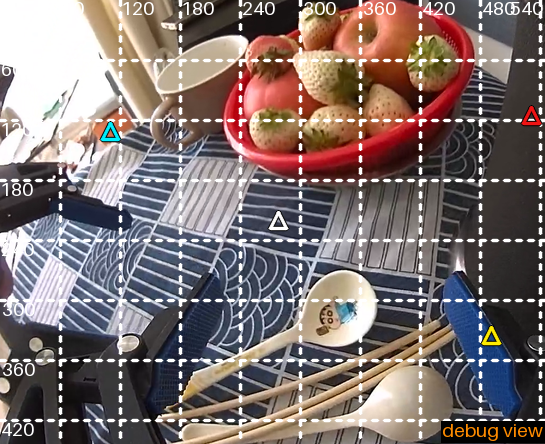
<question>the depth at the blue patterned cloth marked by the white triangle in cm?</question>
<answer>23.1</answer>
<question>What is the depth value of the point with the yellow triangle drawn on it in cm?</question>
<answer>7.0</answer>
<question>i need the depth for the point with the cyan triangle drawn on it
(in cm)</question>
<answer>156.5</answer>
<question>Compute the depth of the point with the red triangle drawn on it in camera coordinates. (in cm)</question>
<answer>6.5</answer>
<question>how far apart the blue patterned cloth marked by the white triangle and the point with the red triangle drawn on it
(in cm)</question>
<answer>18.1</answer>
